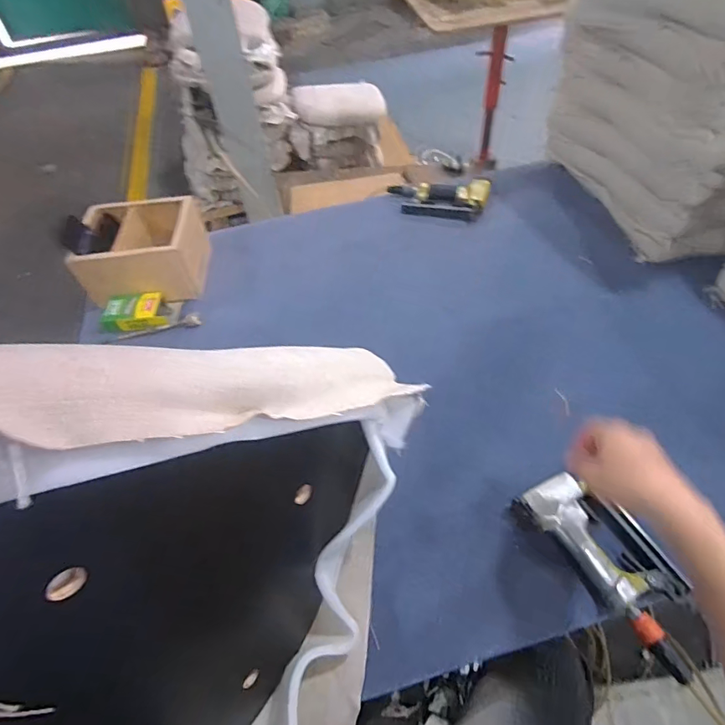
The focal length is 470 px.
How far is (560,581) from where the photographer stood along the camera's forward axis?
597mm

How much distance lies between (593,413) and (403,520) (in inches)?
13.90

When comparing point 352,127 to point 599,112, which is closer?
point 599,112

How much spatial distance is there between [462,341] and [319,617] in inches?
19.83

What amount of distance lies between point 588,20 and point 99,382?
1049 mm

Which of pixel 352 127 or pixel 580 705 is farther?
pixel 352 127

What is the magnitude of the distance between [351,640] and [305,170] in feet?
7.168

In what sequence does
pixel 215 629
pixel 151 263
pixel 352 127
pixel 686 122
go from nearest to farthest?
pixel 215 629 → pixel 686 122 → pixel 151 263 → pixel 352 127

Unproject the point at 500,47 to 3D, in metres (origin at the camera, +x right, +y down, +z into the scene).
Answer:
(0.462, -1.058, 1.571)

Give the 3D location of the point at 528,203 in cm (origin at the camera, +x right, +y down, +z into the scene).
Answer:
(38.7, -37.2, 109.0)

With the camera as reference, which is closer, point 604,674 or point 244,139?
point 604,674

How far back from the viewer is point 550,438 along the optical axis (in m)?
0.704

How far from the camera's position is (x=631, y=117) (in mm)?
872

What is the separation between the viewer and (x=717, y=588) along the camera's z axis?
35.3 centimetres

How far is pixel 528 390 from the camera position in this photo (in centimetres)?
77.9

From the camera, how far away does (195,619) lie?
0.456 m

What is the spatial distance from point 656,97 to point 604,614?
832 mm

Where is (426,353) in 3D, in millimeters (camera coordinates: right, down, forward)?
(113, -16, 827)

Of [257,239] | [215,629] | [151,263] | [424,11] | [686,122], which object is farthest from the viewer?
[424,11]

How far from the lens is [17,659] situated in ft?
1.129

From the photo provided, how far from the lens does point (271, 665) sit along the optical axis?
0.523m

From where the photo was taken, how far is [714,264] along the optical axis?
86.6 cm

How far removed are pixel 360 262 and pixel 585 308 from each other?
18.58 inches
